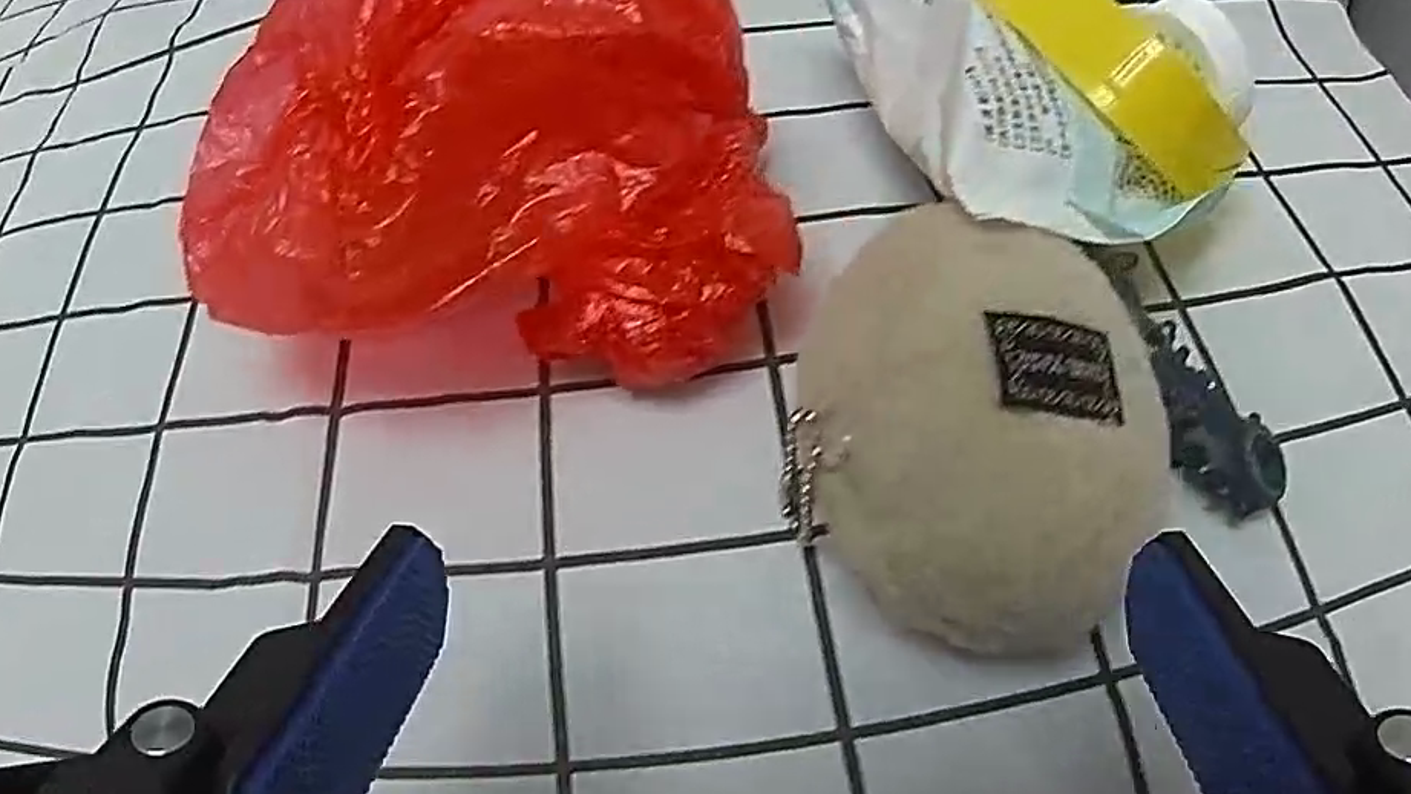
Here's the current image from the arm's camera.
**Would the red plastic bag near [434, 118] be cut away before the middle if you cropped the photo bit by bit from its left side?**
yes

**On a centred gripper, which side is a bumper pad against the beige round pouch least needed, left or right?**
left

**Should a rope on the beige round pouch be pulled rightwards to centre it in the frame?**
no

